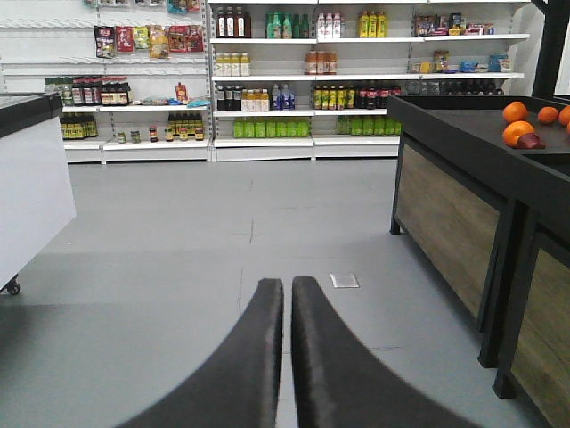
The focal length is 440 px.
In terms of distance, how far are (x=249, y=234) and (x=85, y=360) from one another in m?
1.137

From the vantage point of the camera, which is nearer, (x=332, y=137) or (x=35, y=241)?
(x=35, y=241)

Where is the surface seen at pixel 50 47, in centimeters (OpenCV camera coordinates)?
(-203.5, -133.5, 389.3)

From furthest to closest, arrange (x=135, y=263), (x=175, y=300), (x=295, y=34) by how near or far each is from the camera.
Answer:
(x=295, y=34), (x=135, y=263), (x=175, y=300)

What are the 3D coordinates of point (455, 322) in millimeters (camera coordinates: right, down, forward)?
(657, 466, 1687)

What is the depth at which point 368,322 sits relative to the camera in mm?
1702

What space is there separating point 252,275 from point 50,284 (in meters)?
0.899

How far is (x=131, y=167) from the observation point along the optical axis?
12.432 feet

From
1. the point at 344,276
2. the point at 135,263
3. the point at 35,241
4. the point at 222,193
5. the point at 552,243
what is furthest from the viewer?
the point at 222,193

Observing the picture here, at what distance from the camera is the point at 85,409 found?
1320mm

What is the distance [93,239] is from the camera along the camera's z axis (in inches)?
95.81

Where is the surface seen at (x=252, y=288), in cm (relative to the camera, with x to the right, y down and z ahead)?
(-13.4, 39.0, 194.1)

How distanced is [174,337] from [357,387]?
168.1cm

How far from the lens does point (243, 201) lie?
297.2cm

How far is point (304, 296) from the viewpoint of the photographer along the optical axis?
10.5 centimetres

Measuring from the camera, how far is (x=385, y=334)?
162.4cm

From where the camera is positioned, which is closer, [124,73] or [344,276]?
[344,276]

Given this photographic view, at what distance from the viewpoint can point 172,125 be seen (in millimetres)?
3942

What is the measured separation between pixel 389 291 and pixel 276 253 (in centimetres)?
61.4

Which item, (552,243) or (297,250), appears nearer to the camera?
(552,243)

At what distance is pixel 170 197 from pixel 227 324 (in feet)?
5.083

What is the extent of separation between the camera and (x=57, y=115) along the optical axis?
1709mm

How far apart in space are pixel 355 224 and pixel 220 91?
6.461 ft
